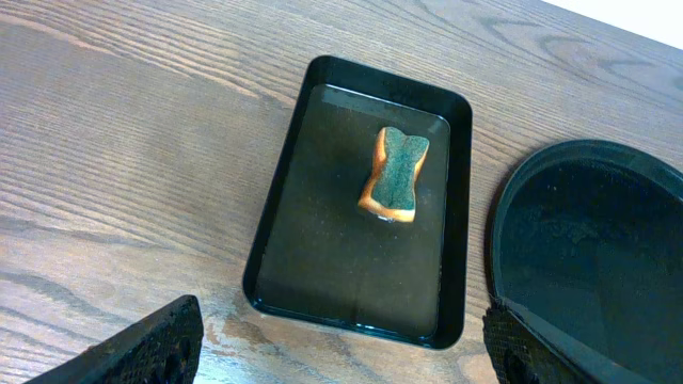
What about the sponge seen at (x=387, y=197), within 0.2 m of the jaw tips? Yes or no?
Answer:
no
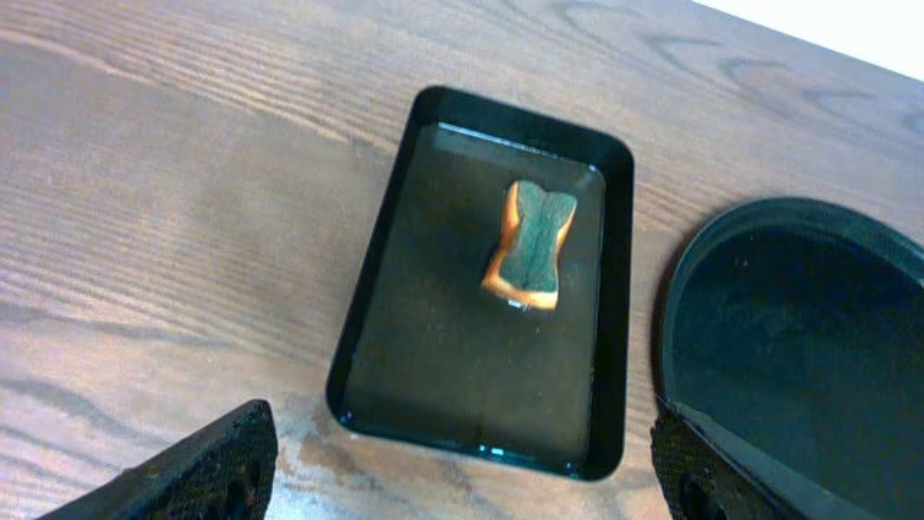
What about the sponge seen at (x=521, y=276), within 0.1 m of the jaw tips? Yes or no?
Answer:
no
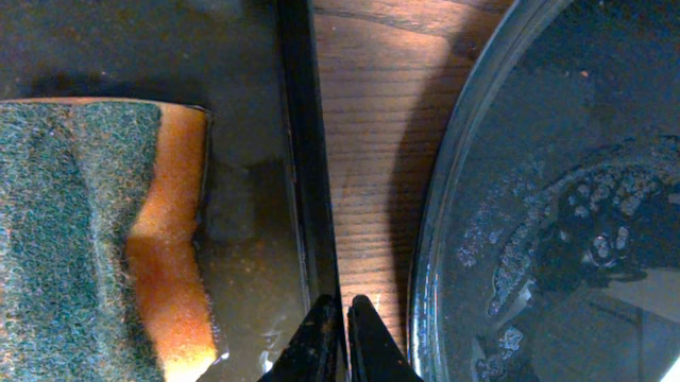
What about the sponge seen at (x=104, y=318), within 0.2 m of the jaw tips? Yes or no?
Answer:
yes
